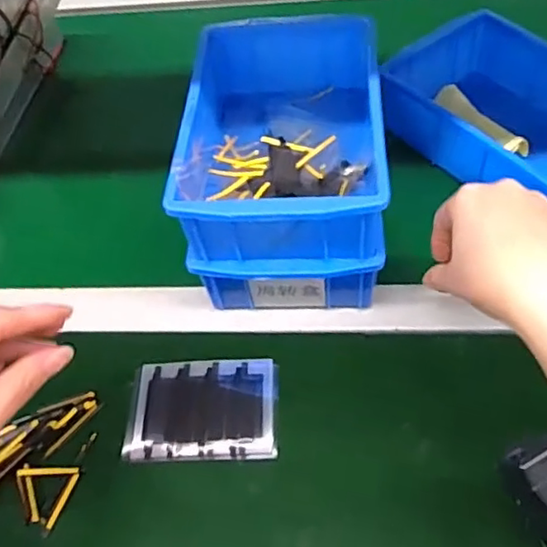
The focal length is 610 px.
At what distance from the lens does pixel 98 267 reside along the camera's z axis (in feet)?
2.108

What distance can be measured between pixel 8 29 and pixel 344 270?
42.1 centimetres

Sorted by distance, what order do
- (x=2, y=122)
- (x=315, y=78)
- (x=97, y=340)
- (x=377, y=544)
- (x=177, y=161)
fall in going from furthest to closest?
(x=2, y=122) > (x=315, y=78) > (x=97, y=340) > (x=177, y=161) > (x=377, y=544)

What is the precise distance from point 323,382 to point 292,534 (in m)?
0.102

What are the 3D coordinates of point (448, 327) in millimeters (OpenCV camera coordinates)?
(124, 38, 428)

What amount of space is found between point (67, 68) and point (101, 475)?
0.469 metres

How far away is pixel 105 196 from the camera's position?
623 mm

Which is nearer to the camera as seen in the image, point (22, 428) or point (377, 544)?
point (377, 544)

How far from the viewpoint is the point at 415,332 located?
43.5cm

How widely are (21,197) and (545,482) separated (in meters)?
0.513

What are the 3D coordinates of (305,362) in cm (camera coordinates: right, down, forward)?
(2.3, 6.4, 43.5)

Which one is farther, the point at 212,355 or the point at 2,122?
the point at 2,122

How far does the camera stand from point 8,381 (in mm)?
296

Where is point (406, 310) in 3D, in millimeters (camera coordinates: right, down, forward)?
(98, 27, 445)

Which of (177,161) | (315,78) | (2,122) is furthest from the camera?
(2,122)

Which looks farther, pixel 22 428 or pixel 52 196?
pixel 52 196

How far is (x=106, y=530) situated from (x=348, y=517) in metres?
0.152

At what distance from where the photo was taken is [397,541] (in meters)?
0.355

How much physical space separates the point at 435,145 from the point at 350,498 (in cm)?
30.2

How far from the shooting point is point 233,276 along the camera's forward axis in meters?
0.420

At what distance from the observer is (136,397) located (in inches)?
16.85

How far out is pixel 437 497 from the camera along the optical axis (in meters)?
0.361

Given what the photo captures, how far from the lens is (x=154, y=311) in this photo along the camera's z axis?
0.461 m
